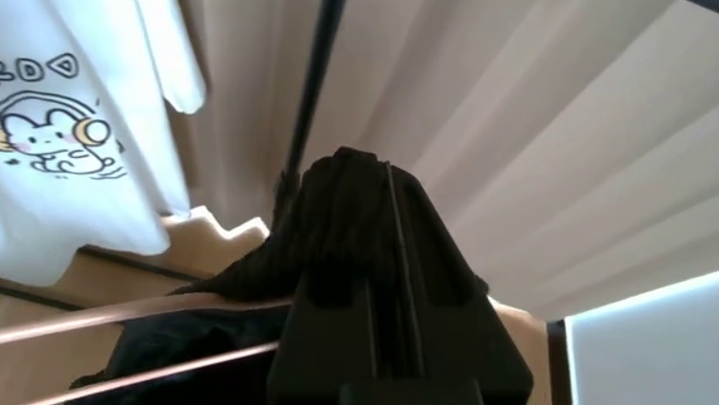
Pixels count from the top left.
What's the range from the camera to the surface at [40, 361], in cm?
100.0 cm.
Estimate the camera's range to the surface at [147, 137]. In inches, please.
29.6 in.
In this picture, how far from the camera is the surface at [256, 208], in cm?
123.2 cm.
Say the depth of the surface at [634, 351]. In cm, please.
116.0 cm.
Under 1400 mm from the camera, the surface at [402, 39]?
Yep.
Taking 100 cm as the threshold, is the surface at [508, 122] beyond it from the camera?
Nope.
